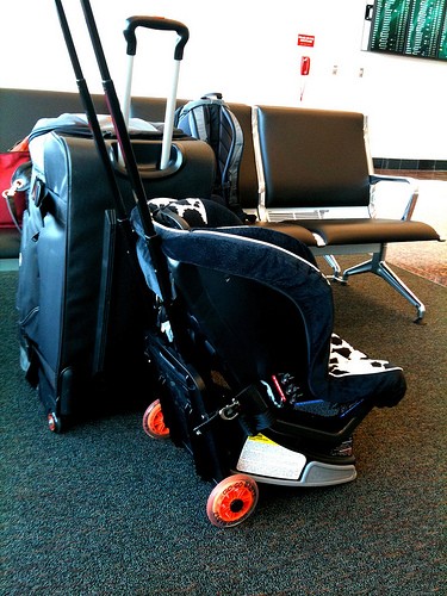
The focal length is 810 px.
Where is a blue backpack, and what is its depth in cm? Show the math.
Location: (219, 140)
Edge pixels: (200, 98), (244, 219)
Size in pixels = sqrt((244 - 200)^2 + (219 - 98)^2) = 129 px
True size ≈ 44.2 cm
Distance from the camera = focal length * true size / size in pixels = 810 * 44.2 / 129 = 277.5 cm
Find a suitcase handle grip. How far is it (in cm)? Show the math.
Location: (159, 26)
Edge pixels: (124, 30), (188, 36)
Size in pixels = sqrt((188 - 124)^2 + (36 - 30)^2) = 64 px
True size ≈ 14.1 cm
Distance from the camera = focal length * true size / size in pixels = 810 * 14.1 / 64 = 178.5 cm
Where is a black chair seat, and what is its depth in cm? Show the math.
Location: (368, 230)
Edge pixels: (286, 231), (438, 234)
Size in pixels = sqrt((438 - 286)^2 + (234 - 231)^2) = 152 px
True size ≈ 57.7 cm
Distance from the camera = focal length * true size / size in pixels = 810 * 57.7 / 152 = 307.5 cm
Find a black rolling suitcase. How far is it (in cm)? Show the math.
Location: (92, 261)
Edge pixels: (60, 429), (138, 18)
Size in pixels = sqrt((138 - 60)^2 + (429 - 18)^2) = 418 px
True size ≈ 107.7 cm
Distance from the camera = focal length * true size / size in pixels = 810 * 107.7 / 418 = 208.7 cm
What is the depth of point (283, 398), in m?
1.841
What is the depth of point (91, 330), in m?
2.090
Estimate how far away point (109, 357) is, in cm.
214.1
